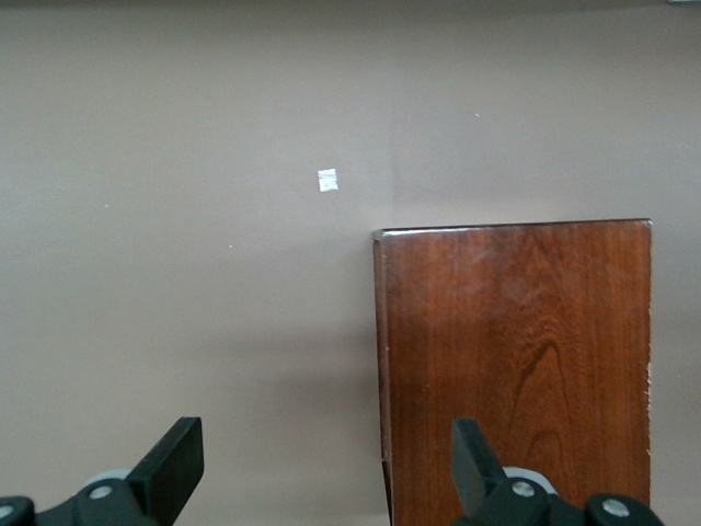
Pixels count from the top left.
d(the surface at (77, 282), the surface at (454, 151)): 56.9 centimeters
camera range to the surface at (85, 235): 59.9 centimeters
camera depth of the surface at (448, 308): 40.2 centimeters
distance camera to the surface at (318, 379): 61.7 centimeters
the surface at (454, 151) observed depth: 60.0 centimeters
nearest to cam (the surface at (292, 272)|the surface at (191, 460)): the surface at (191, 460)
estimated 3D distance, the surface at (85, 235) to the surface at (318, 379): 39.0 centimeters
